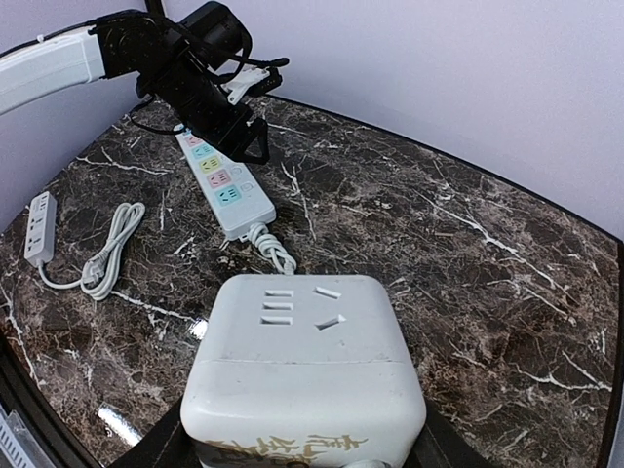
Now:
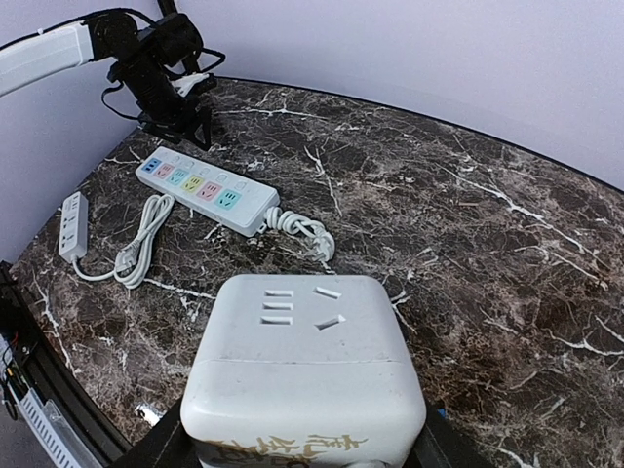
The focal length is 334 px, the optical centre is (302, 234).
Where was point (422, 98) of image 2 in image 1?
[404, 121]
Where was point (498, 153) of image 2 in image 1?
[477, 182]
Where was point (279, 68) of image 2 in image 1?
hidden
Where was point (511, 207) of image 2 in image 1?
[486, 239]
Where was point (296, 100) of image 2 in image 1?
[276, 112]
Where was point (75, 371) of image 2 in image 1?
[39, 383]
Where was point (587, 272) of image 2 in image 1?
[557, 307]
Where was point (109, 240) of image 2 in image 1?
[76, 246]
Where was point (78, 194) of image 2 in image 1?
[47, 194]
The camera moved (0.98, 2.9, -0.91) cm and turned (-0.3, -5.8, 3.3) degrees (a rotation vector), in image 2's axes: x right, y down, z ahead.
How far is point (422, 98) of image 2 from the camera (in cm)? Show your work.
In image 1: (404, 121)
Lens distortion: too large to triangulate
Estimated depth ≈ 58.5 cm
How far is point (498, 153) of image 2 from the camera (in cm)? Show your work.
In image 1: (477, 182)
Lens distortion: too large to triangulate
Estimated depth ≈ 50.4 cm
